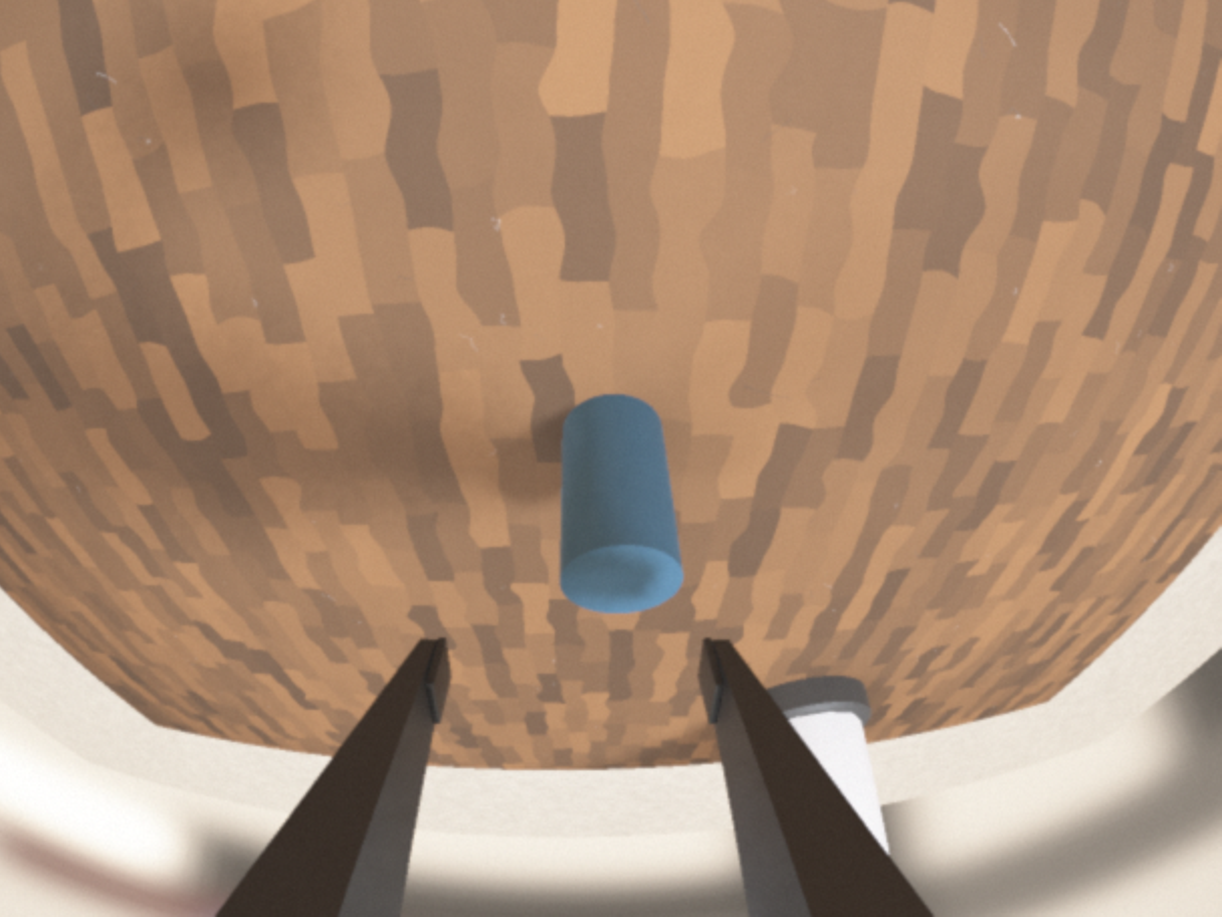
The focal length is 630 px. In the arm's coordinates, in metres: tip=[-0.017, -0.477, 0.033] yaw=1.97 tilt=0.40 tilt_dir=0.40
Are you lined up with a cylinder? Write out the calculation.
Cylinder: at (618, 507)
Going straight down, the gripper lands at: (574, 565)
Offset right in the picture ≈ 0.011 m
Offset up in the picture ≈ 0.007 m
Picture right, in the arm's axes = (cos(yaw), sin(yaw)) = (cos(1.97), sin(1.97)) = (-0.389, 0.921)
Picture up, in the arm's axes = (-sin(yaw), cos(yaw)) = (-0.921, -0.389)
Move = offset right * picture right + offset up * picture up = 0.011 * (-0.389, 0.921) + 0.007 * (-0.921, -0.389) = (-0.011, 0.007) m
Goal = tip + move = (-0.017, -0.477) + (-0.011, 0.007) = (-0.028, -0.470) m
Distance to move = sqrt((-0.011)^2 + 0.007^2) = 0.013 m
Lined up (within 0.02 m)? 0.013 < 0.02, so yes
